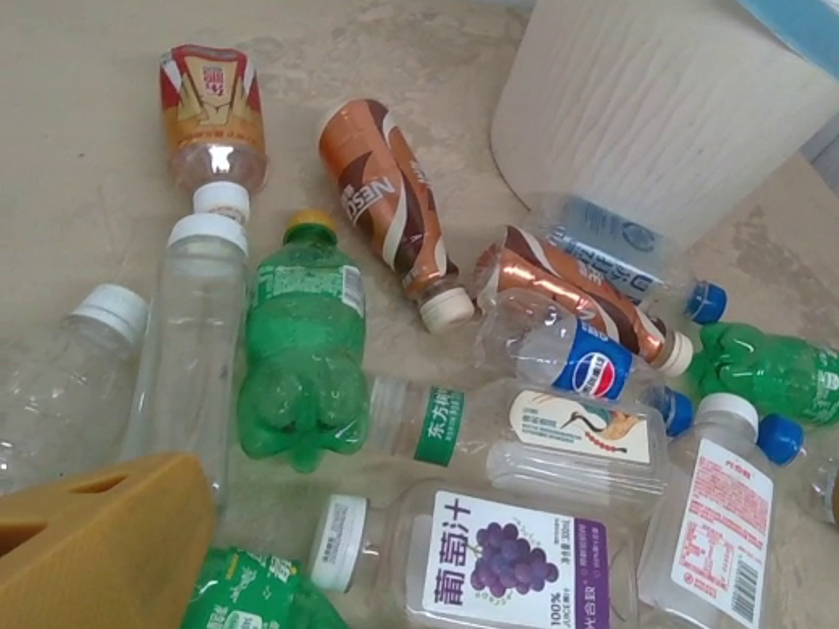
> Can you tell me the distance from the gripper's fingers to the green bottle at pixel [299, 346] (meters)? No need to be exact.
0.23
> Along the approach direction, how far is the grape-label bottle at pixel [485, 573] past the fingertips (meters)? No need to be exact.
0.12
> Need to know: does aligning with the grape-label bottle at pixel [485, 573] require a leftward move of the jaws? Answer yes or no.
yes
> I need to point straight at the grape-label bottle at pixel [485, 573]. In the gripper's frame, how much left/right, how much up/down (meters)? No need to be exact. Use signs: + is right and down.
(-0.01, 0.19)
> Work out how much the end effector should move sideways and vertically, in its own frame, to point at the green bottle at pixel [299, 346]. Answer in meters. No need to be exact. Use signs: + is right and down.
(-0.10, 0.11)
